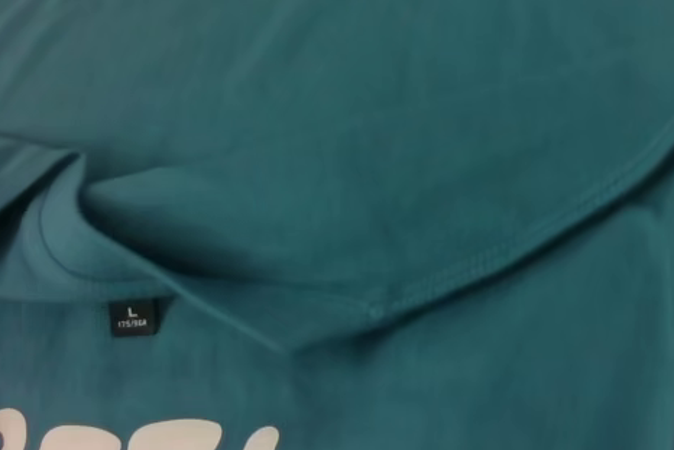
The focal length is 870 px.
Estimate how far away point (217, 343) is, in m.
0.293
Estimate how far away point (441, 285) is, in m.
0.268
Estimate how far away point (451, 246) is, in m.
0.275
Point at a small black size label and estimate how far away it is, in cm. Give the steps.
Pixel: (138, 316)
Endpoints: (135, 300), (135, 336)
Span in the image = 336 − 300 = 36 px
True span ≈ 1.3 cm
Depth = focal length × true span / span in the image = 870 × 1.3 / 36 = 31.4 cm
